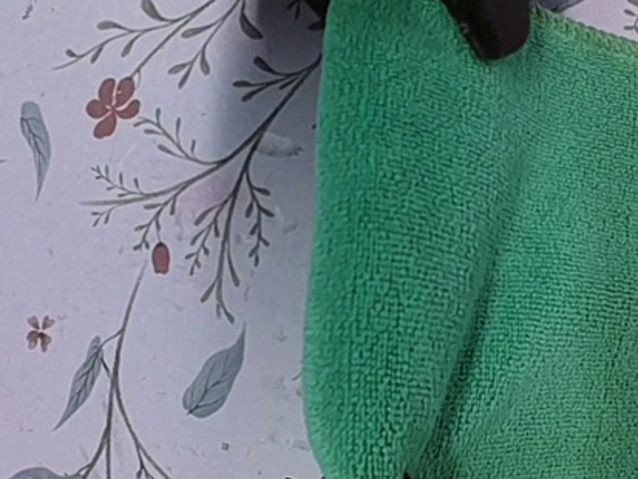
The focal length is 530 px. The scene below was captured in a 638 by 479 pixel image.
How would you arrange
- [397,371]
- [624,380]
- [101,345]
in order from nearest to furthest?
[397,371]
[624,380]
[101,345]

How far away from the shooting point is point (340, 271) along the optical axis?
95 mm

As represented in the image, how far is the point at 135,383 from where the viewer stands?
13.4 cm

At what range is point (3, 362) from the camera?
0.138 metres

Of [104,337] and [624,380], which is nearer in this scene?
[624,380]

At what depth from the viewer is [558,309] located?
4.53 inches

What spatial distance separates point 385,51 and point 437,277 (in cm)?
4.6

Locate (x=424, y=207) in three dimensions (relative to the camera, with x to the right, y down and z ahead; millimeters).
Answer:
(20, -6, 99)

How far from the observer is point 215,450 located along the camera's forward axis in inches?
5.15

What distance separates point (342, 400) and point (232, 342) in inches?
2.08

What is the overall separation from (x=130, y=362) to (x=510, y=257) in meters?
0.102

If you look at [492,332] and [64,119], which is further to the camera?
[64,119]

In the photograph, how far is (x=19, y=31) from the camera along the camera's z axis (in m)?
0.150

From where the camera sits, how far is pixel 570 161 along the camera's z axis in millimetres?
120

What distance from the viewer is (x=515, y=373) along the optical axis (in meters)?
0.113

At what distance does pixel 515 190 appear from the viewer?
0.117 metres

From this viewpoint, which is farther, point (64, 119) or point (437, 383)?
point (64, 119)

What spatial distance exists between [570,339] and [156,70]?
0.134 meters

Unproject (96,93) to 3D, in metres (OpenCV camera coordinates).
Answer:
(-0.067, -0.043, 0.145)

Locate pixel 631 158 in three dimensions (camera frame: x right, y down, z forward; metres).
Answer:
(0.081, -0.021, 0.119)

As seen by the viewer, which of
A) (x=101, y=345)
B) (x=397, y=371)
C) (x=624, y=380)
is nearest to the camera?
(x=397, y=371)

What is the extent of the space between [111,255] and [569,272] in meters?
0.120

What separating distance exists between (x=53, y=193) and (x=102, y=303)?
0.119 ft
